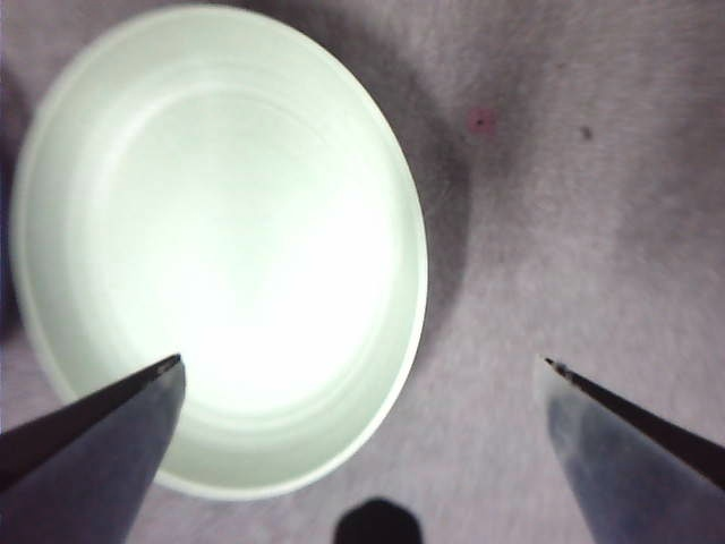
1. Distance and direction, both horizontal and vertical, from the gripper's aim to the pale green plate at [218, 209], in cm?
left by 7.1 and up by 1.3
2. How much further along its pointing direction must the tool tip go to reach the level of the pale green plate, in cm? Number only.
11.6
